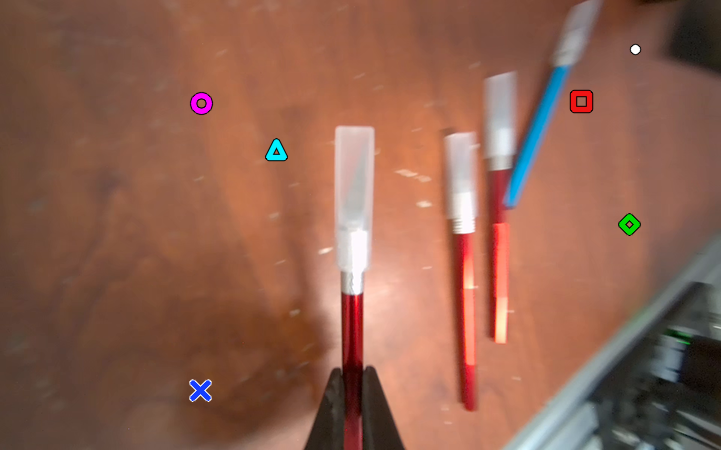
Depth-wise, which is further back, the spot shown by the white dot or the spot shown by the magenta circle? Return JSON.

{"estimate": "spot shown by the white dot"}

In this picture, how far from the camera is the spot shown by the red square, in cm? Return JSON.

{"estimate_cm": 18}

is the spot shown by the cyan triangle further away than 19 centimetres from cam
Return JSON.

{"estimate": false}

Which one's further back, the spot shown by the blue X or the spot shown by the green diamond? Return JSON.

{"estimate": "spot shown by the green diamond"}

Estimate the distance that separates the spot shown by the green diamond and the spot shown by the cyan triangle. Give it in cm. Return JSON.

{"estimate_cm": 29}

